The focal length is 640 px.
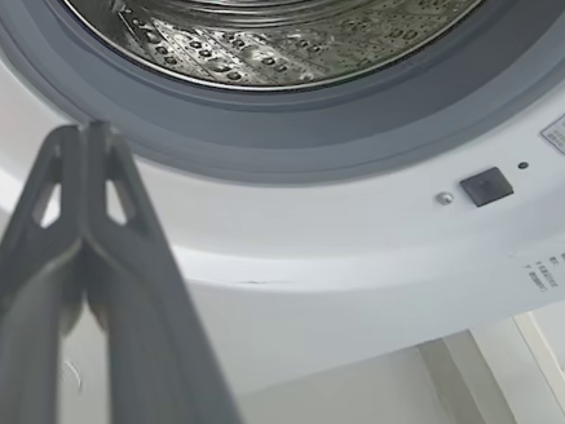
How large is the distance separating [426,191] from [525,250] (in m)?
0.064

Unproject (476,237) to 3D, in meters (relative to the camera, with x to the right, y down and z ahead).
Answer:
(0.114, 0.013, 0.446)

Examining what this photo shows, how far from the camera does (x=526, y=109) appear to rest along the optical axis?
15.29 inches

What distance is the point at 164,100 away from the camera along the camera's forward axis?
420 millimetres

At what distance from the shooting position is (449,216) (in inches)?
17.36

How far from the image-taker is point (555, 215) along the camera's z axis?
0.426 m

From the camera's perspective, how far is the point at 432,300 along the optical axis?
18.40 inches

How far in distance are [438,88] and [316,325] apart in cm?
18.6

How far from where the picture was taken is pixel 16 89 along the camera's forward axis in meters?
0.365

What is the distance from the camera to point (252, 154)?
15.92 inches

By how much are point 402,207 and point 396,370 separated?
1.180 meters

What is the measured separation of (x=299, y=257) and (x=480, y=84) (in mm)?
163

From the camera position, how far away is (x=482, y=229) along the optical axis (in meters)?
0.443

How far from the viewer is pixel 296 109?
17.30 inches

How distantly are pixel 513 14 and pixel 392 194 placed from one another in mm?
124

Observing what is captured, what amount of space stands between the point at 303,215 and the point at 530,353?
6.072ft

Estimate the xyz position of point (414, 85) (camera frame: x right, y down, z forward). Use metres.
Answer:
(0.077, -0.077, 0.415)

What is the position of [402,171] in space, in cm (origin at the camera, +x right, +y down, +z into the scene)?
(6.9, -2.6, 42.0)
